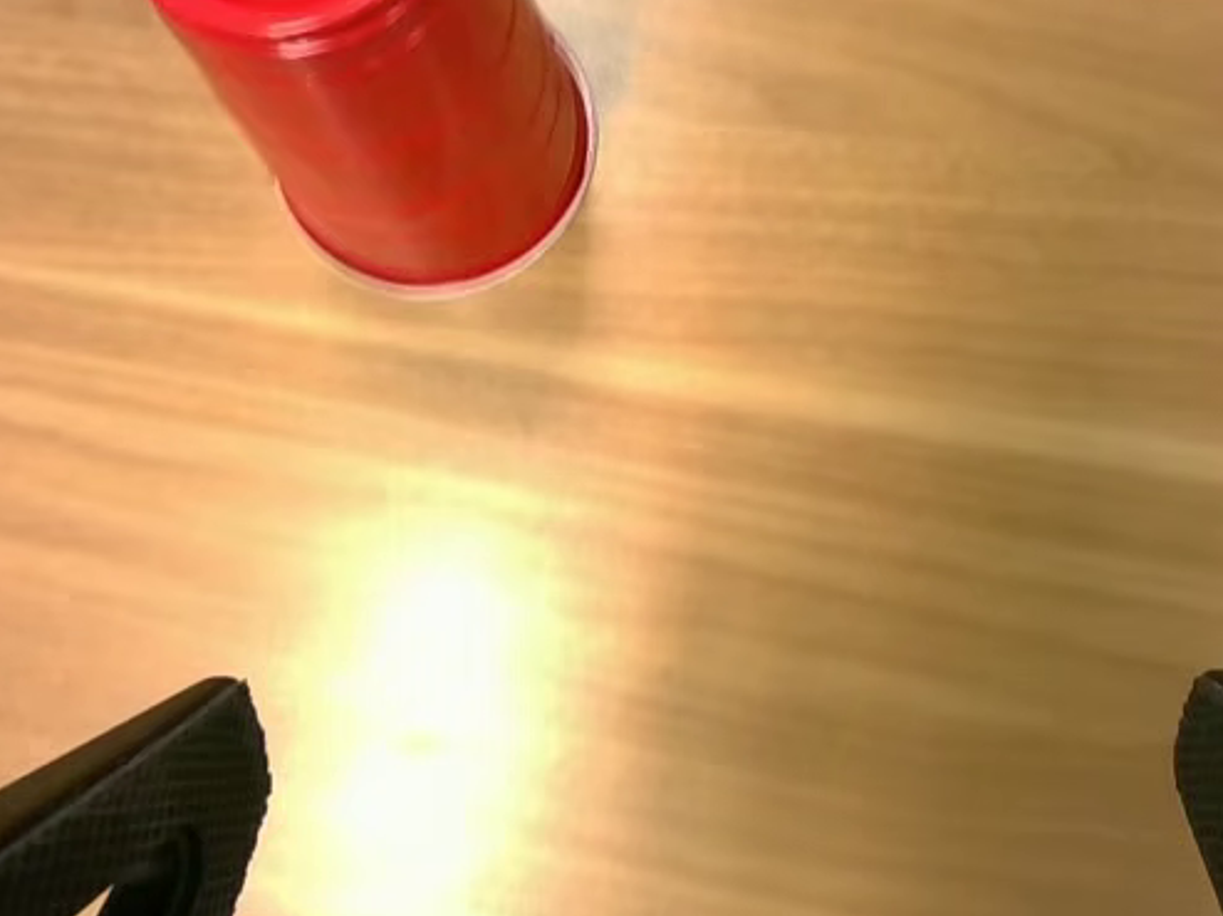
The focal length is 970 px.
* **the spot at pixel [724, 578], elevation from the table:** 0 mm
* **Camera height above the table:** 275 mm
